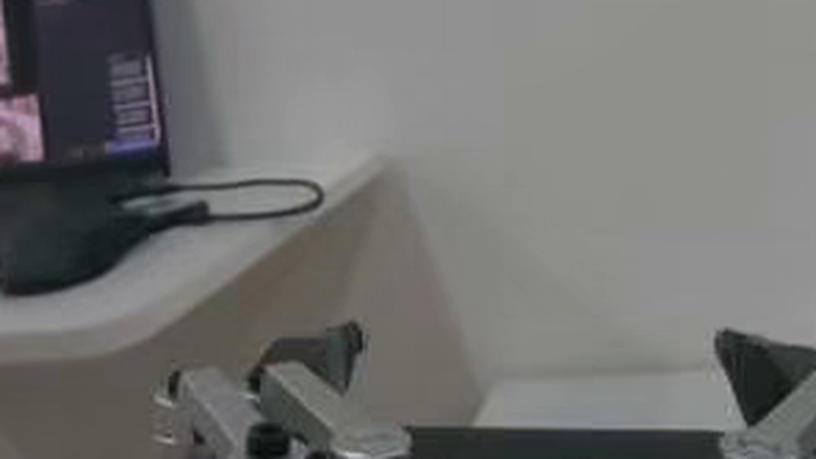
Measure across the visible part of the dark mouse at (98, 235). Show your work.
Actual size ≈ 13.3 cm
Endpoints: (1, 268), (200, 202)
Size in the image = √((200 − 1)² + (268 − 202)²) = 210 px
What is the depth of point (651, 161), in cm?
70.2
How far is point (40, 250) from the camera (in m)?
0.52
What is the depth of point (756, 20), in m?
0.67
